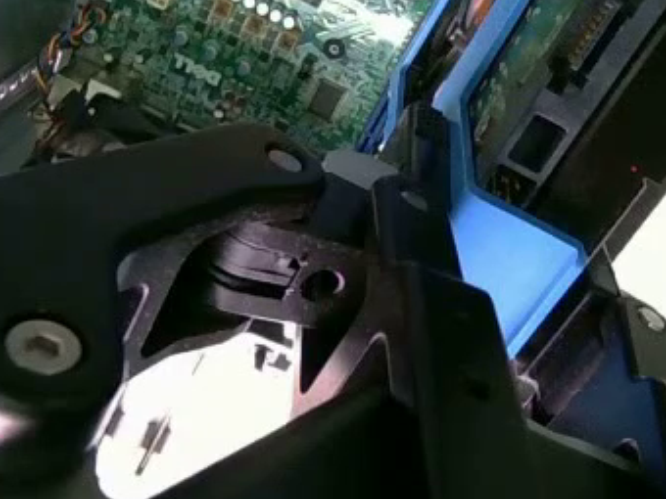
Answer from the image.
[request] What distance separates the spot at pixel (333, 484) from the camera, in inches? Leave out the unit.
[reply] 2.9
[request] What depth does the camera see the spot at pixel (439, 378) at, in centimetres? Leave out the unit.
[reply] 8.1
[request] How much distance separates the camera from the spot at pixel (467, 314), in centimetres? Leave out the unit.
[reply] 9.3
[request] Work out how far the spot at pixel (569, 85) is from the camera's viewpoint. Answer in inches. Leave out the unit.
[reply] 5.0
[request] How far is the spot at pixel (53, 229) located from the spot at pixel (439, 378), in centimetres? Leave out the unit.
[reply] 4.3
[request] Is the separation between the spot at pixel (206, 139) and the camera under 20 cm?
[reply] yep
